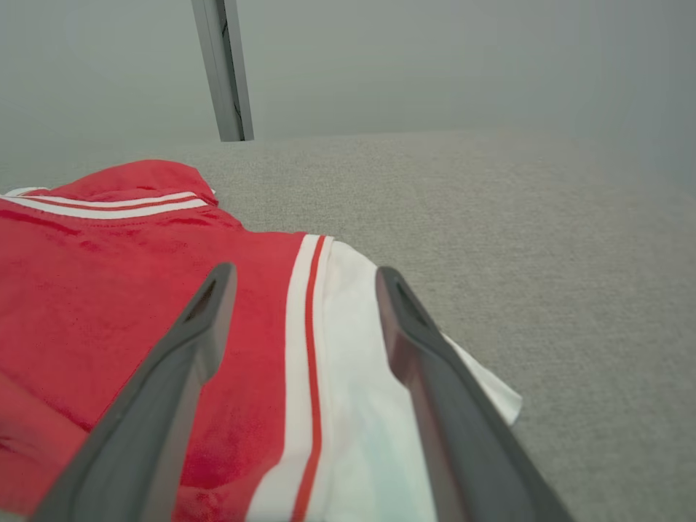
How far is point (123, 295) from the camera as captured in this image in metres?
0.158

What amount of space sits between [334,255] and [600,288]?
0.143 meters

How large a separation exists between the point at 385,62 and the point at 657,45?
1.508 ft

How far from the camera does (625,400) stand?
0.506 ft

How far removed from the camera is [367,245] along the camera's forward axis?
0.708ft

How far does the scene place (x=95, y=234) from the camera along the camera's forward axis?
179mm

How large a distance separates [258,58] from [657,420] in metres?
0.632

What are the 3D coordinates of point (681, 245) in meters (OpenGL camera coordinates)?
(0.208, 0.010, -0.236)

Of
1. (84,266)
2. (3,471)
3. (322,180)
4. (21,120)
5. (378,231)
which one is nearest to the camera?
(3,471)

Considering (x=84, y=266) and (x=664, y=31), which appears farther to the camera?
(x=664, y=31)

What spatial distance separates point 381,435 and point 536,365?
78 mm

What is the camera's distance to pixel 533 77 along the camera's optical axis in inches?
24.67

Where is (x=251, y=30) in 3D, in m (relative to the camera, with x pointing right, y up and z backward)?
(-0.151, 0.364, -0.538)

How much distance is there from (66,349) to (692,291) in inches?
12.29

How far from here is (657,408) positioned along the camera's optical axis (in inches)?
6.01

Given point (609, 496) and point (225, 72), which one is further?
point (225, 72)

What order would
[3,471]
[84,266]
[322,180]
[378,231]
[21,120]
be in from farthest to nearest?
1. [21,120]
2. [322,180]
3. [378,231]
4. [84,266]
5. [3,471]

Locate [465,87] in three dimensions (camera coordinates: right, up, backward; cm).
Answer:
(20.0, 29.9, -62.7)

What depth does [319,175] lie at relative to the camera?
286 millimetres

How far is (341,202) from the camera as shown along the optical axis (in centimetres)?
25.4

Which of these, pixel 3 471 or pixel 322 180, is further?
pixel 322 180

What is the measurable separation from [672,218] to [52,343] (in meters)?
0.373

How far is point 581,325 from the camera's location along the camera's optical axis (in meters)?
0.181
